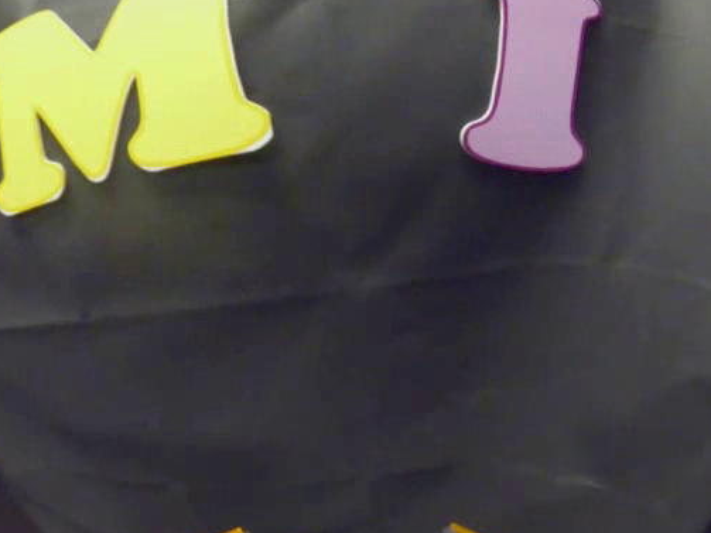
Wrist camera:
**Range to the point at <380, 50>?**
39.9 centimeters

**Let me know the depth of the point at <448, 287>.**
48.9 centimeters

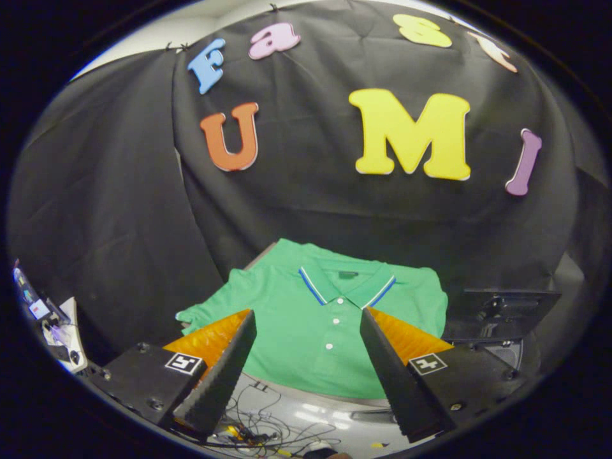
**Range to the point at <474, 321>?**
68.6 centimeters

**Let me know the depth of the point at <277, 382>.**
18.3 centimeters

